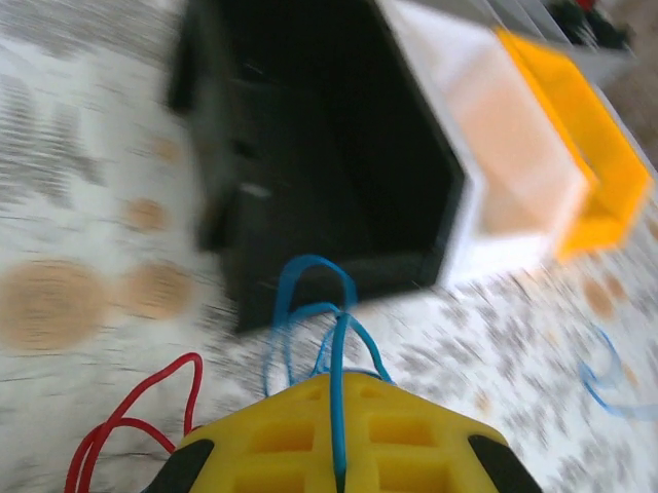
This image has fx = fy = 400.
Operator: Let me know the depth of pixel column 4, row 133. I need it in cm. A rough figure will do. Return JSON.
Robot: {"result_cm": 18}
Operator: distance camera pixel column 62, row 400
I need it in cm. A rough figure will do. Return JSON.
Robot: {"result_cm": 15}
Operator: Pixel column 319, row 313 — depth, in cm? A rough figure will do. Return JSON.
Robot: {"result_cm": 21}
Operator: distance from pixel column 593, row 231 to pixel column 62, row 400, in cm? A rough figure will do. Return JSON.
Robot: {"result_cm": 36}
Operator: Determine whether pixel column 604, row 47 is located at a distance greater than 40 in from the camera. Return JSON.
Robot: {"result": false}
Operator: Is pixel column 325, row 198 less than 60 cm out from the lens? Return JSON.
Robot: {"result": true}
